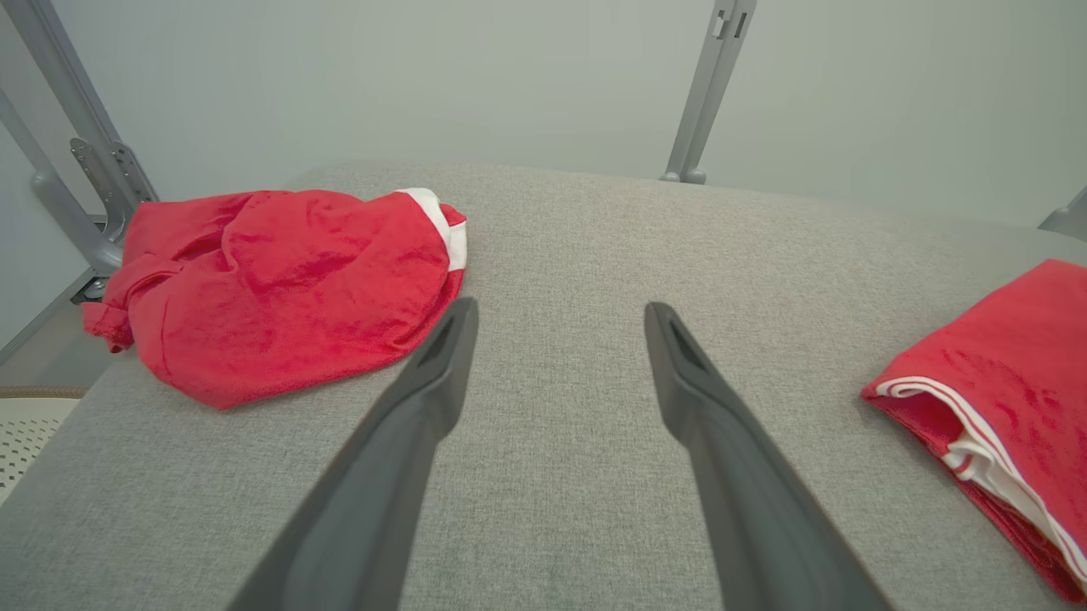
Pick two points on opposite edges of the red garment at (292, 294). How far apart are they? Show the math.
Physical span ≈ 23.1 cm
Opposite edges: (84, 315), (462, 278)
Span in pixels = √((462 − 84)² + (315 − 278)²) = 380 px
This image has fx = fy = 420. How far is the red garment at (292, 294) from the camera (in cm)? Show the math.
Depth = focal length × physical span ÷ span in pixels = 420 × 23.1 ÷ 380 = 25.5 cm
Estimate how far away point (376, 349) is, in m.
0.246
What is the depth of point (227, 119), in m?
0.647
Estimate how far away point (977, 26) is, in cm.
61.4
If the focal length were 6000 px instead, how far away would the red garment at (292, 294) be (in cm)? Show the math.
Depth = focal length × physical span ÷ span in pixels = 6000 × 23.1 ÷ 380 = 364.7 cm
